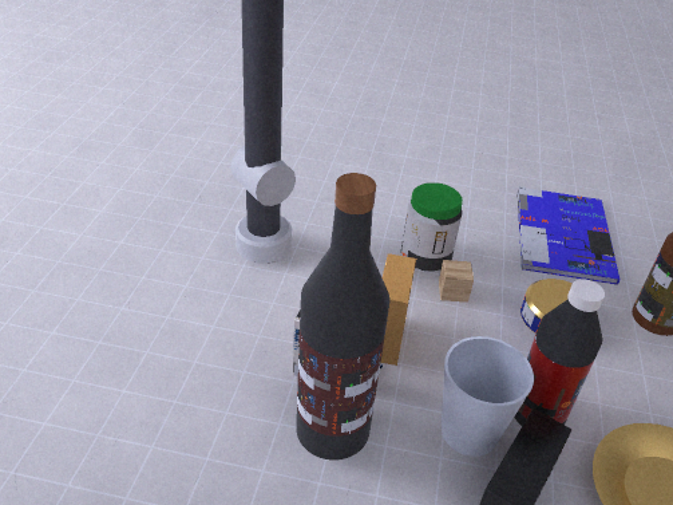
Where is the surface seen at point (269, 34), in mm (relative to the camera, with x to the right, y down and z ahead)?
(-69, -226, 695)

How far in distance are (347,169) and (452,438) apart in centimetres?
52.1

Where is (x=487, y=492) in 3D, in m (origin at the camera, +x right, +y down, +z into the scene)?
(0.134, 0.211, 0.583)

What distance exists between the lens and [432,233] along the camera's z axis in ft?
2.74

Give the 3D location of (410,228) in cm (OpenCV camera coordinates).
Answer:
(9.5, -3.1, 85.4)

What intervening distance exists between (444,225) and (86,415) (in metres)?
0.46

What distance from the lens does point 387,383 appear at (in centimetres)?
73.4

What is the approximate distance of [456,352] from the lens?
65.6cm

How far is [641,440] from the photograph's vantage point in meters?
0.68

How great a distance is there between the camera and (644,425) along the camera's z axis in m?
0.69

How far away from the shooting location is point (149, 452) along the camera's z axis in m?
0.65

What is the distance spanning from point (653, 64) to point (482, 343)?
1.12 meters

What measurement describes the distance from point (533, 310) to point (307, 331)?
13.65 inches

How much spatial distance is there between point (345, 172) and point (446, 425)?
50.3 cm

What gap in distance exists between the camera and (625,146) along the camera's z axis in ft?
3.87

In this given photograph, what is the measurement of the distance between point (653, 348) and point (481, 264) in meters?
0.24

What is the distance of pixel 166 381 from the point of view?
721 mm

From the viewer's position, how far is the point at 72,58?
1301mm
